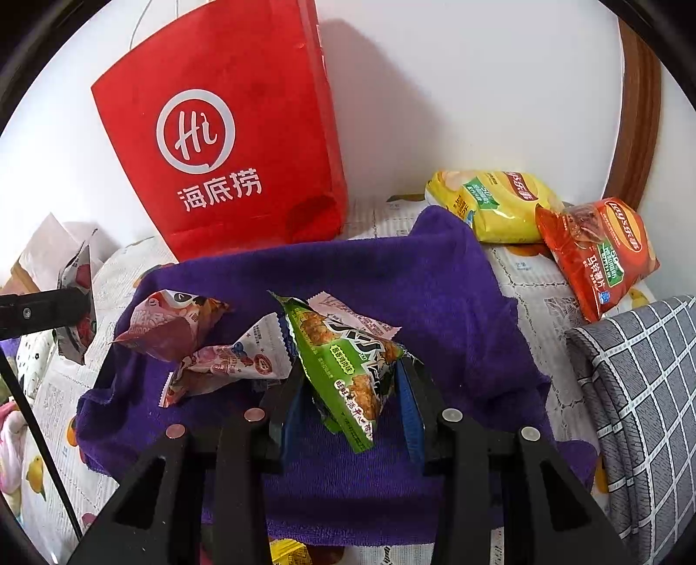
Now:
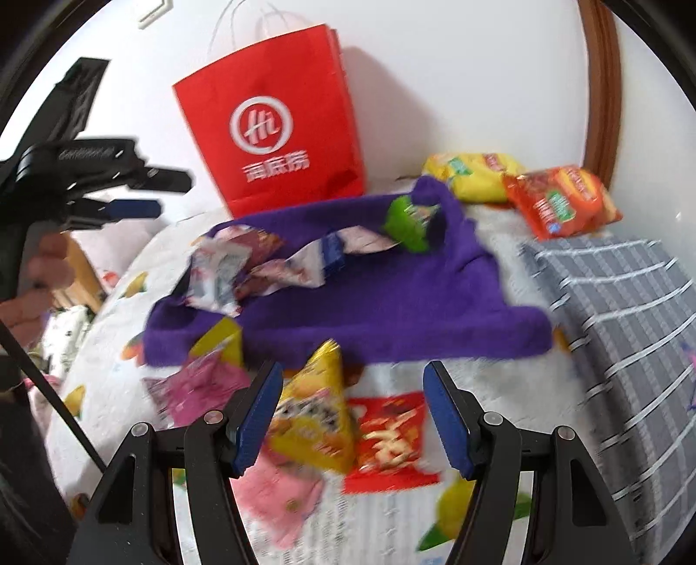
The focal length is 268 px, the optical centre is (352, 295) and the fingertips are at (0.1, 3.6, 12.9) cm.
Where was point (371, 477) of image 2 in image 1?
out of view
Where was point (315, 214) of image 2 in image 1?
[273, 266]
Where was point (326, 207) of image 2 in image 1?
[289, 255]
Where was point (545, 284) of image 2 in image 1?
[594, 398]
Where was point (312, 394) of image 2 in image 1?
out of view
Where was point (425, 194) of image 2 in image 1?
[437, 238]
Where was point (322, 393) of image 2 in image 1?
out of view
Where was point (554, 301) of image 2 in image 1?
[604, 425]
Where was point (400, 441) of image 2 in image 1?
out of view
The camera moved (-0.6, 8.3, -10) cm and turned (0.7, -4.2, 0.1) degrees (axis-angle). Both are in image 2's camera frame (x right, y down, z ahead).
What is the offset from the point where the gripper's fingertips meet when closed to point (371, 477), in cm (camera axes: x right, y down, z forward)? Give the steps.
In image 1: out of view, so can't triangulate
Depth: about 12.5 cm
Right of the camera: about 1.1 cm
Down from the camera: about 10.3 cm
Offset = (right, down, depth) - fingertips = (1.1, 10.3, 12.5) - (0.1, 3.6, 12.9) = (1.0, 6.7, -0.4) cm
If I closed now, would that point be between the fingertips? no
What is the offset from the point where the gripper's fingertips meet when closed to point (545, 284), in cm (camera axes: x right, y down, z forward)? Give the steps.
In image 1: (594, 398)
Lens distortion: too large to triangulate
Depth: about 20.4 cm
Right of the camera: about 18.1 cm
Down from the camera: about -1.0 cm
Offset = (right, down, depth) - fingertips = (18.1, -1.0, 20.4) - (0.1, 3.6, 12.9) = (18.0, -4.6, 7.5) cm
If I closed now, would that point be between the fingertips? no
